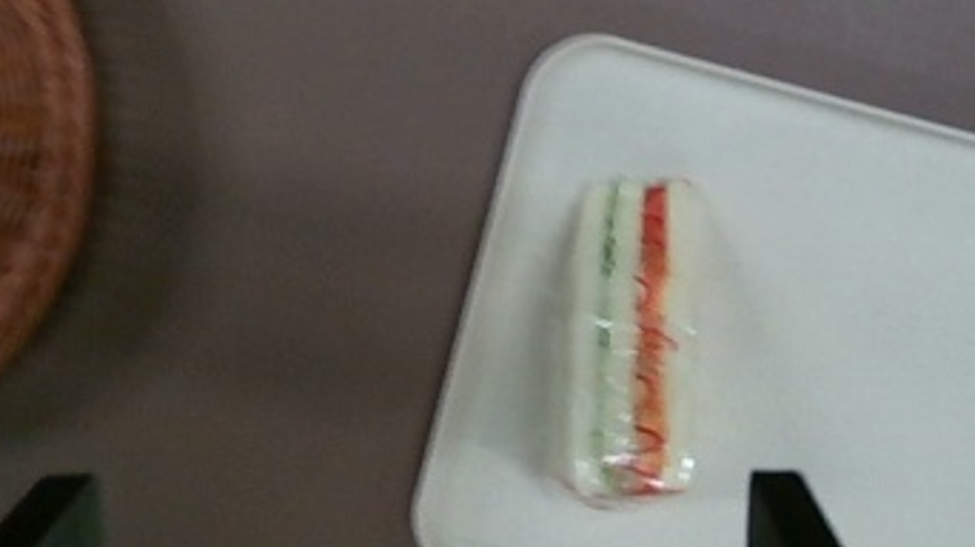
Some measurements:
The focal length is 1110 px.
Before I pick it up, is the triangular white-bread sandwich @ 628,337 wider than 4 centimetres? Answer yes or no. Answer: yes
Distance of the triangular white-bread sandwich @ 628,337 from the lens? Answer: ~49.0 centimetres
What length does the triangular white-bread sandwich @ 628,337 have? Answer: ~13.7 centimetres
